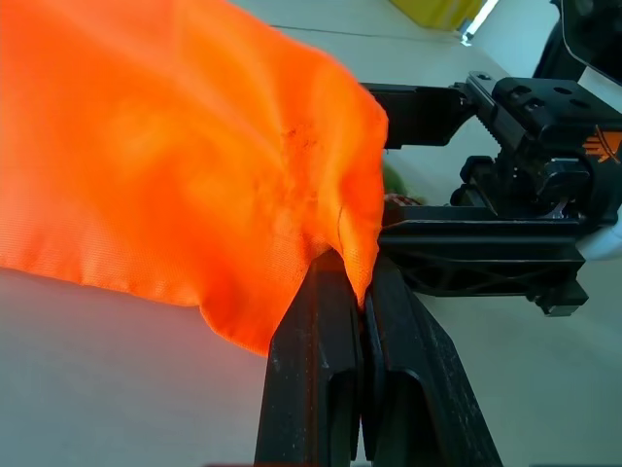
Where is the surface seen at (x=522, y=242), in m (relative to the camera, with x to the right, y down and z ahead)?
(0.061, 0.002, 0.109)

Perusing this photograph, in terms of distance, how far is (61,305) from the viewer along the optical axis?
0.104 metres

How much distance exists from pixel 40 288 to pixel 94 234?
0.020m

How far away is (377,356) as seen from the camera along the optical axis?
0.062 metres

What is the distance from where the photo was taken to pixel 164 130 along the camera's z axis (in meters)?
0.116

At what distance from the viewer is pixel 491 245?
10.8 centimetres

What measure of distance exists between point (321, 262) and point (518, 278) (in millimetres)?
71

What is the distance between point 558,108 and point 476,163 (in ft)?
0.106

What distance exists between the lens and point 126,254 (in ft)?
0.344

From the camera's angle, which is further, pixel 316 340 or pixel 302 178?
pixel 302 178

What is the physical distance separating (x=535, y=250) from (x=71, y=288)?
132 millimetres

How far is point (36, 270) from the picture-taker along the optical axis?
10.4 cm

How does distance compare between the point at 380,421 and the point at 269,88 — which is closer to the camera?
the point at 380,421

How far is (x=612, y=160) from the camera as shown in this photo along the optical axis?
103 millimetres

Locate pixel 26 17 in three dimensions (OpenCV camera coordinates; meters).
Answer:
(-0.107, -0.081, 0.142)

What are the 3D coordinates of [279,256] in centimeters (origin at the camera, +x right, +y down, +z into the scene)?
(-0.8, 0.5, 9.7)

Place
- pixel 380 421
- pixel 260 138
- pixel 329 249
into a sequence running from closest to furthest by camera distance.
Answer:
1. pixel 380 421
2. pixel 329 249
3. pixel 260 138

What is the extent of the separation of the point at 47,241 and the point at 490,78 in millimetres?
158

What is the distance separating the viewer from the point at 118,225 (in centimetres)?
10.4

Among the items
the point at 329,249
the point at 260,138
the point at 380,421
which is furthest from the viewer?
the point at 260,138

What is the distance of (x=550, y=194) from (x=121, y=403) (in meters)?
0.128

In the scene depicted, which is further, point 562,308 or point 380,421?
point 562,308

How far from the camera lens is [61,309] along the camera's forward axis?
10.3 cm
